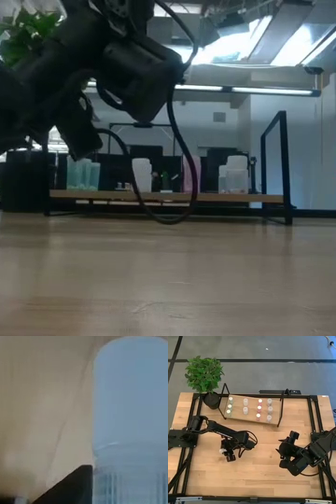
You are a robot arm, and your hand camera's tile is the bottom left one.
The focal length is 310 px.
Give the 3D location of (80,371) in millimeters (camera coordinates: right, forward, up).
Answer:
(-1, 138, 21)

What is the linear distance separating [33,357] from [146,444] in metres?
0.064

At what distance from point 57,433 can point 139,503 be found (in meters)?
0.100

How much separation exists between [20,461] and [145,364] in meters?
0.144

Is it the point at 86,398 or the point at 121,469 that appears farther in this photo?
the point at 86,398

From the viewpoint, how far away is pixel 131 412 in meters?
0.101

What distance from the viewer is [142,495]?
94 millimetres

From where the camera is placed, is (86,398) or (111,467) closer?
(111,467)

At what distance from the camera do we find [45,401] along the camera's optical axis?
16.0 cm

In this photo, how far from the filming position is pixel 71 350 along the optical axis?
0.419 feet

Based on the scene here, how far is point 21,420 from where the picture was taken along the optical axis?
0.584 feet

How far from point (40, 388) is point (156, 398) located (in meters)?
0.066

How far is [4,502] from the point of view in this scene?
0.976 feet

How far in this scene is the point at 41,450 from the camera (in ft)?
0.679

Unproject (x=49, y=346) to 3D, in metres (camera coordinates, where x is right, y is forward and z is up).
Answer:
(-0.014, 0.127, 0.029)

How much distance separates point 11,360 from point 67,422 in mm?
52

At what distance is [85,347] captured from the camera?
12.5 centimetres

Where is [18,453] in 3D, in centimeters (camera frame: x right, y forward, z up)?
(-4.4, 21.4, -2.3)

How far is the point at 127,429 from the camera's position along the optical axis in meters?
0.099

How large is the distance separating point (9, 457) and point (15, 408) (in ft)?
0.212
